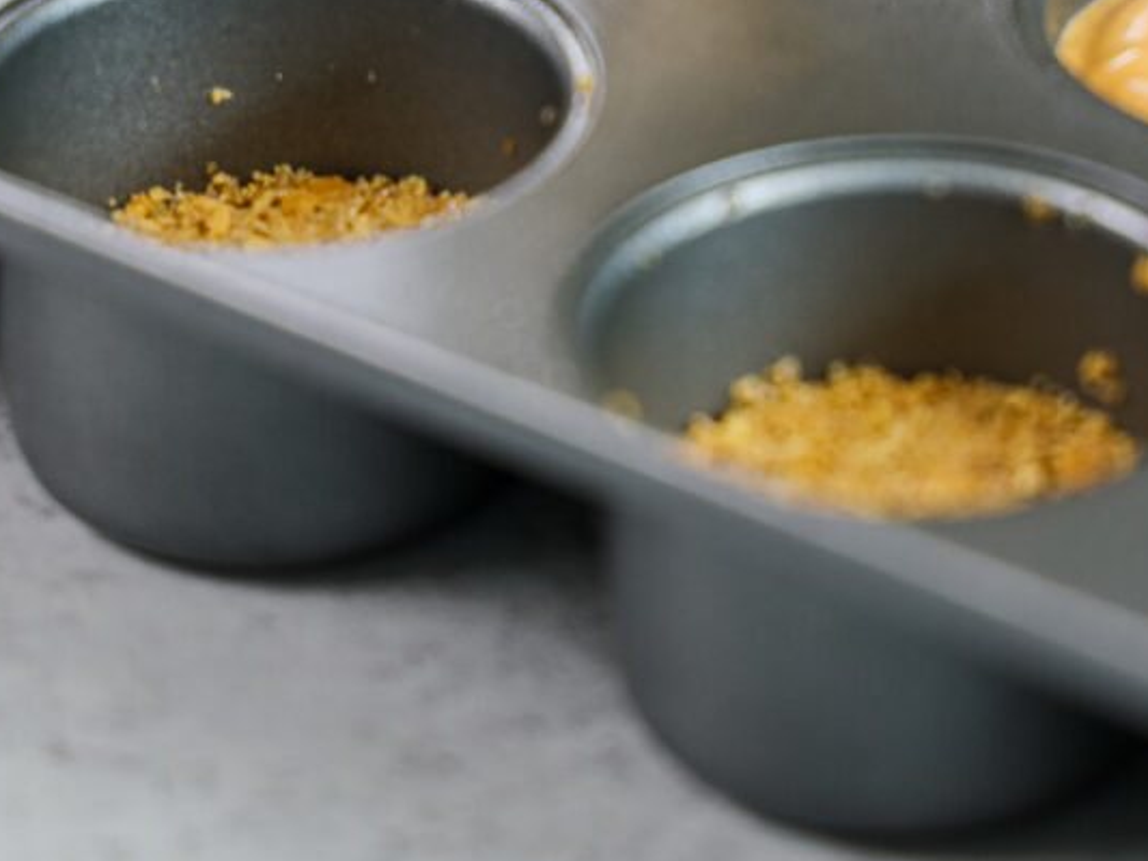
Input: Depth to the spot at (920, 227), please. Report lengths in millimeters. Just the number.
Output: 382
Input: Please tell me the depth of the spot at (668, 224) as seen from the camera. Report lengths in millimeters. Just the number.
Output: 376
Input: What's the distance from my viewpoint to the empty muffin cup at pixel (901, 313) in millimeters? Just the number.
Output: 386
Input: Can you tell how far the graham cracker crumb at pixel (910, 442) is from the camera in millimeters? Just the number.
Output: 373
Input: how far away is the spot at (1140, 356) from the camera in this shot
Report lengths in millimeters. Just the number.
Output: 375
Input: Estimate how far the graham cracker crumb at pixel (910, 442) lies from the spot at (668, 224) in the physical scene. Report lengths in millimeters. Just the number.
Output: 26
